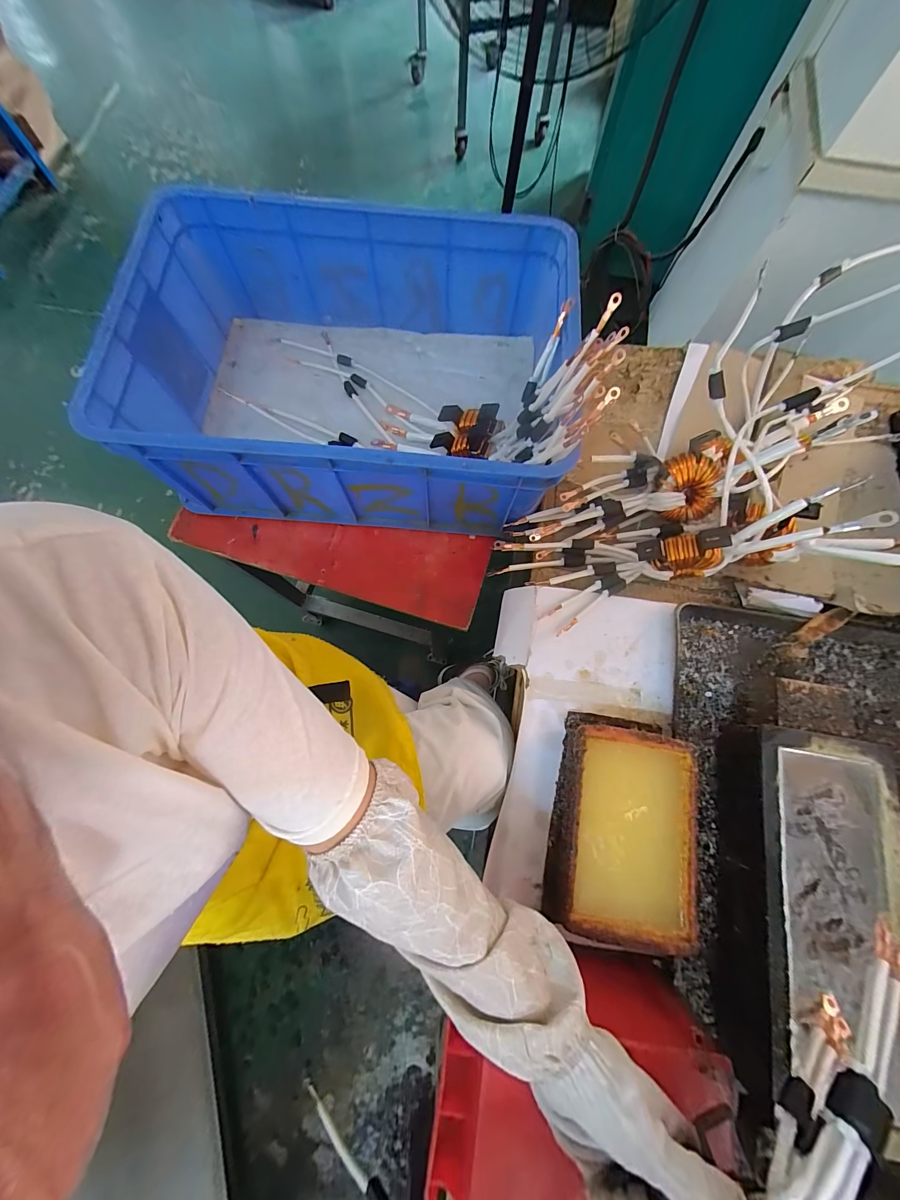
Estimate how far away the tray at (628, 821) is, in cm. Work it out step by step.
Edge pixels: (619, 721), (619, 950)
True size ~ 25.6 cm
Size in the image = 950 - 721 = 229 px
Focal length ~ 380 px
Depth = focal length * true size / size in the image = 380 * 25.6 / 229 = 42.5 cm
